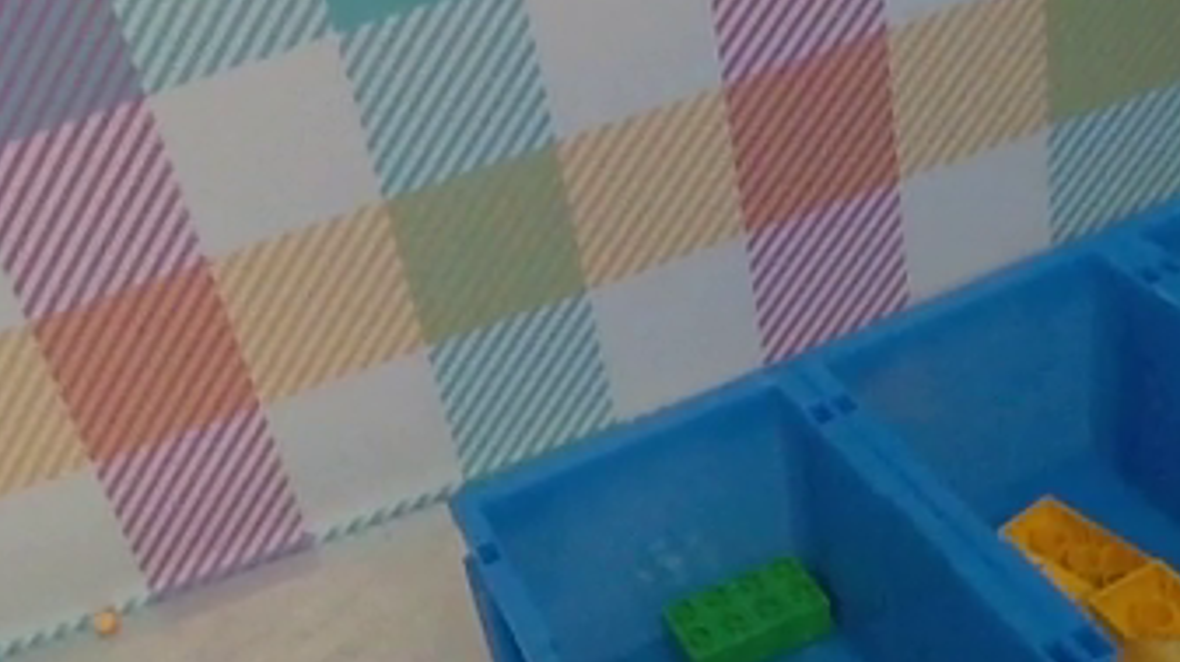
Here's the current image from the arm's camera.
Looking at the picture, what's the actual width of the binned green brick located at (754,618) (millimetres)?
35
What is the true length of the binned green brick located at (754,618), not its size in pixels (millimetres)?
64
